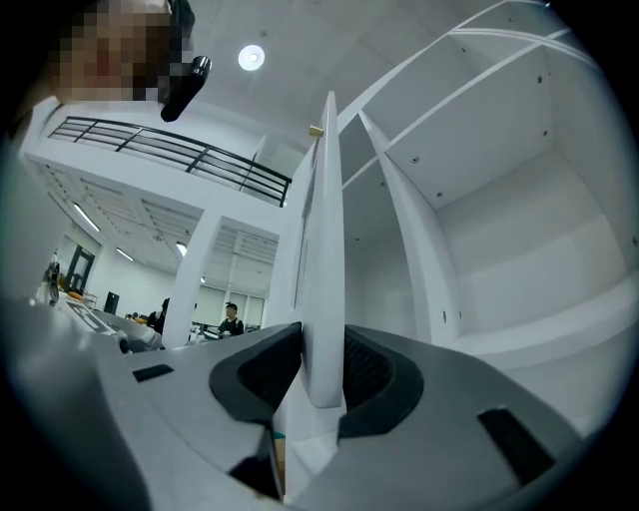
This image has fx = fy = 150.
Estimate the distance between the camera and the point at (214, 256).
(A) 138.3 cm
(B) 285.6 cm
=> B
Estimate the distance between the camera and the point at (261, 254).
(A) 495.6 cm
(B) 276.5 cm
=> B
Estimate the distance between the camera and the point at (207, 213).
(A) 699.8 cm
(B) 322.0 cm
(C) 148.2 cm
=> C
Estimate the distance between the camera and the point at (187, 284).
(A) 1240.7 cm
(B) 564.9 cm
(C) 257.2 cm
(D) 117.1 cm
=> D
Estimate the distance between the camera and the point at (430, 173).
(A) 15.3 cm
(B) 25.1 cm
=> B
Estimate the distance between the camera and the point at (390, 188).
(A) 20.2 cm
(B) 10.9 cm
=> A
